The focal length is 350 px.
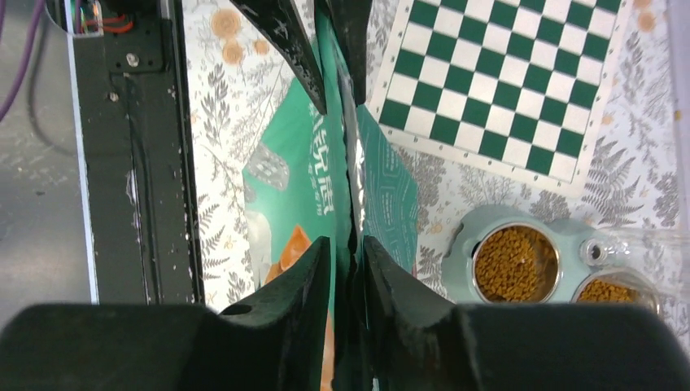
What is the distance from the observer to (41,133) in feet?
1.466

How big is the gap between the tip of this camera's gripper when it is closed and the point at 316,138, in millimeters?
68

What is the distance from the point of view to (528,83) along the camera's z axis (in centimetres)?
50.3

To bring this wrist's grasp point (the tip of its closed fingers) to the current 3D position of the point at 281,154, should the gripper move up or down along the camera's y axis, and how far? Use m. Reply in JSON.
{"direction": "up", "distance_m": 0.048}

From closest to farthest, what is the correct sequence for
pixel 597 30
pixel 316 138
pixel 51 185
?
pixel 316 138 → pixel 51 185 → pixel 597 30

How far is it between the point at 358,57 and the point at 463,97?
0.412 meters

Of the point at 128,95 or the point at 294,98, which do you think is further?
the point at 128,95

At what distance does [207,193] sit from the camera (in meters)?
0.466

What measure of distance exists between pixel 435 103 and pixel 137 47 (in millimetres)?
403

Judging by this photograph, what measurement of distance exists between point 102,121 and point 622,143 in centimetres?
73.2

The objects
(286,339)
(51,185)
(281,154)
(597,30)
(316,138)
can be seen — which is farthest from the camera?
(597,30)

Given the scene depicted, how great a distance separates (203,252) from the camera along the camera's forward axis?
0.466 m

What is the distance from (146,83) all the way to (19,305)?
1.072 ft

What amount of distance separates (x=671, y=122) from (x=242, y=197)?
2.110 feet

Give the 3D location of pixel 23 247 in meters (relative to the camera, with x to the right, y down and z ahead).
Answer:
(-0.415, 0.061, 0.444)

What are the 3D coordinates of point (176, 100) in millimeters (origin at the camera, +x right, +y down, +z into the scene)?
(-228, -131, 462)

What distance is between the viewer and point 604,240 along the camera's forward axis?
0.444 meters

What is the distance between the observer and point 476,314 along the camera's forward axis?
3.3 cm

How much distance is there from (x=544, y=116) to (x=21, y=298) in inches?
29.35

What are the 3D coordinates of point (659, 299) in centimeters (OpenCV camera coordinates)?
(41.4, 13.3, 46.3)

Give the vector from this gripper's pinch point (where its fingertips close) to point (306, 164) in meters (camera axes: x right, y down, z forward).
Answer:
(-0.024, -0.038, 0.056)

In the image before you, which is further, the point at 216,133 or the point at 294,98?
the point at 216,133

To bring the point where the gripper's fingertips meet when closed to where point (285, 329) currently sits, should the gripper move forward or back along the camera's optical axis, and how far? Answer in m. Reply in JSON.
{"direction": "back", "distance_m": 0.090}

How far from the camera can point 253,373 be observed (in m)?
0.050

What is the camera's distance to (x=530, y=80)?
50.4 cm

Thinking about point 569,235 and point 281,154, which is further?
point 569,235

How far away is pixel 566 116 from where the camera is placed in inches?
20.04
